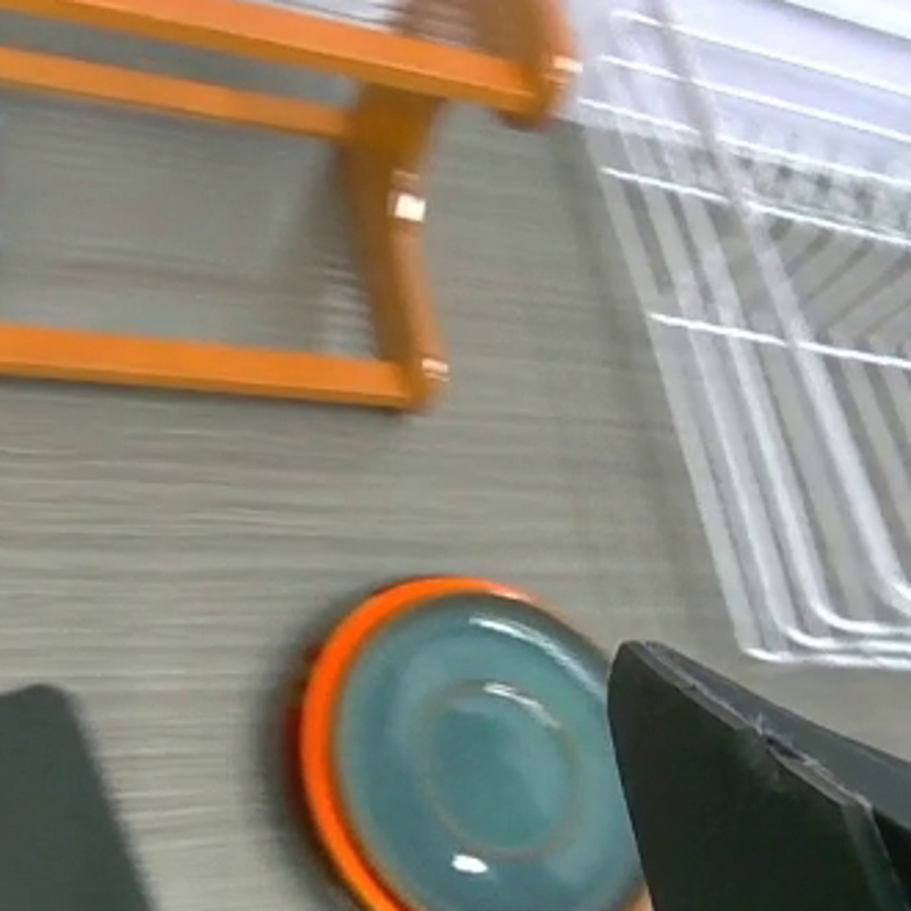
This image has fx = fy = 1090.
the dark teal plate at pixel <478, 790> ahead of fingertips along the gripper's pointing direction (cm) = 9.8
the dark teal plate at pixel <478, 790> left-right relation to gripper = right
